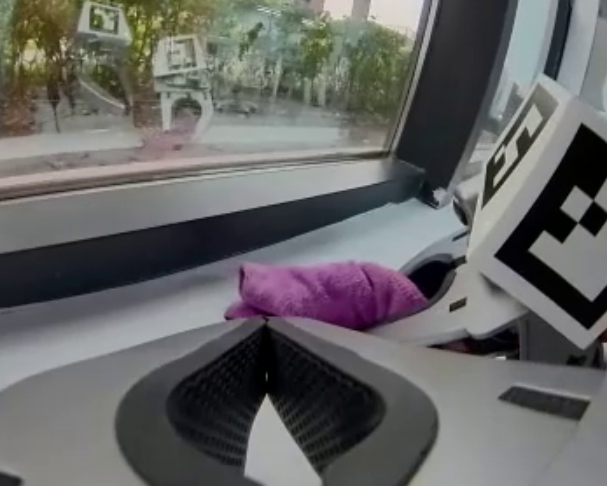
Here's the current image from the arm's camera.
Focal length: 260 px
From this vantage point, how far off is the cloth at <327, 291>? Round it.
The range from the camera to the cloth at <327, 291> is 7 inches.
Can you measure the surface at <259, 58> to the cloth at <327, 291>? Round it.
The segment joining the surface at <259, 58> and the cloth at <327, 291> has a length of 9 inches.
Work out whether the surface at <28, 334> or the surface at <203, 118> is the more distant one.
Between the surface at <28, 334> and the surface at <203, 118>, the object deeper in the scene is the surface at <203, 118>.
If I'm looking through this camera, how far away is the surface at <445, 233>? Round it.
Measured from the camera, the surface at <445, 233> is 15 inches away.
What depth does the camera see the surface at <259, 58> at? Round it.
From the viewpoint of this photo, the surface at <259, 58> is 9 inches away.
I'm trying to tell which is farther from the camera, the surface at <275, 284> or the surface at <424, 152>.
Between the surface at <275, 284> and the surface at <424, 152>, the greater distance from the camera belongs to the surface at <424, 152>.
